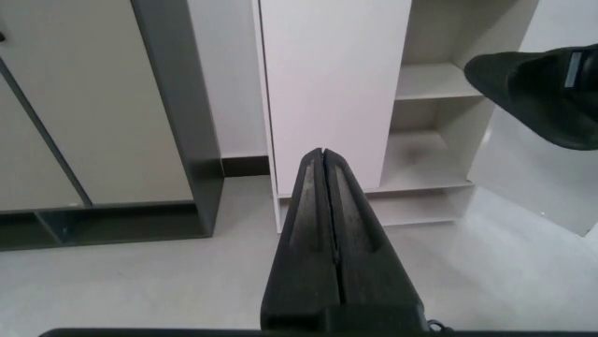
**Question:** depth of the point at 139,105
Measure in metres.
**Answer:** roughly 0.549m

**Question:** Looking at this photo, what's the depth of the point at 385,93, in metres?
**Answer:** roughly 0.565m

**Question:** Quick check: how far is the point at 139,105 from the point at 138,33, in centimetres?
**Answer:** roughly 12.6cm

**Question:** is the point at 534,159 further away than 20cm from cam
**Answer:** yes

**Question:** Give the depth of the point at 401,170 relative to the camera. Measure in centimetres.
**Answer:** roughly 75.4cm

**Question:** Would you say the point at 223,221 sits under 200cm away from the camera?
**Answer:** yes

